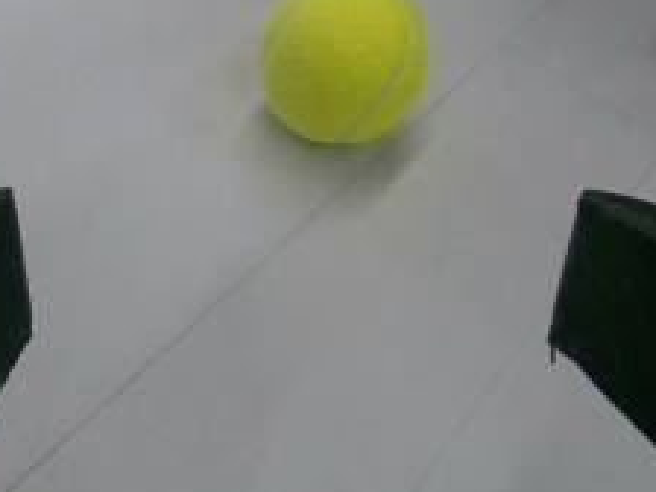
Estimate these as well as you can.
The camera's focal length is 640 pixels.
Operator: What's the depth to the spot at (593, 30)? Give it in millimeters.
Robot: Its depth is about 364 millimeters.
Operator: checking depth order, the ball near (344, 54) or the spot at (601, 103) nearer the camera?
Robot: That's the ball near (344, 54).
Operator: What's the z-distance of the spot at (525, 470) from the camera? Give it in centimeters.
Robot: About 21.4 centimeters from the camera.
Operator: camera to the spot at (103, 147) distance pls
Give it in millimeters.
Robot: Roughly 257 millimeters.
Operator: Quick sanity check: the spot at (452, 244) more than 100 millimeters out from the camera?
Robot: Yes.
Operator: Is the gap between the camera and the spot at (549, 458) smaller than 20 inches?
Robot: Yes.
